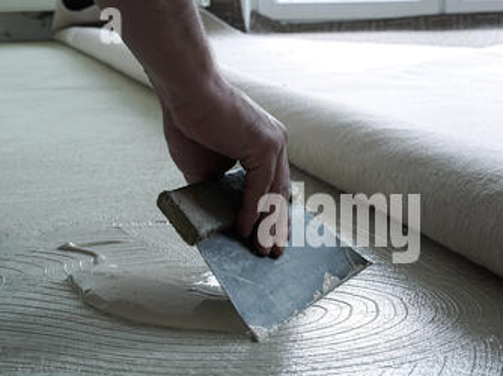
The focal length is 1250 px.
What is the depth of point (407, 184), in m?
1.439
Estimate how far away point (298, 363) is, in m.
1.151
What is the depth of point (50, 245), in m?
1.424
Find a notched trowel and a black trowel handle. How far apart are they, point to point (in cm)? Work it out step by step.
Notched trowel: at (249, 269), depth ≈ 124.0 cm
Black trowel handle: at (204, 206), depth ≈ 123.7 cm
Difference in the image plane ≈ 7.7 cm
Depth difference = 124.0 - 123.7 = 0.3 cm
Distance = √(difference in the image plane² + depth difference²) = √(7.7² + 0.3²) = 7.7 cm
